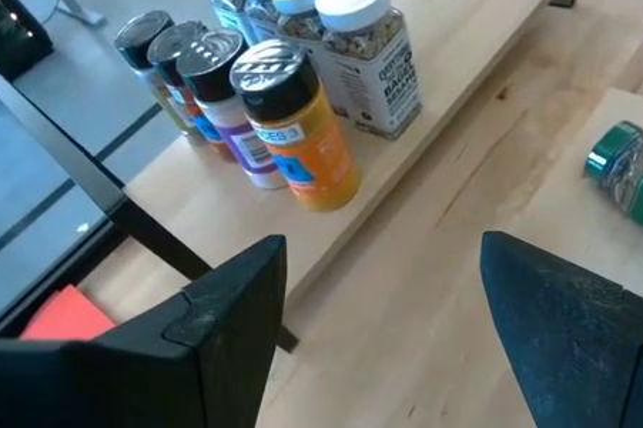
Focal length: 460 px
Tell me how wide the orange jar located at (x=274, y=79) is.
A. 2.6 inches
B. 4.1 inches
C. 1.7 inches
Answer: C
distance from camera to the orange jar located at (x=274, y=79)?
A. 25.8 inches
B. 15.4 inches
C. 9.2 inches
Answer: C
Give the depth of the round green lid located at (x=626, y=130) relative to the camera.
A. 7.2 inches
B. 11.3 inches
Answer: B
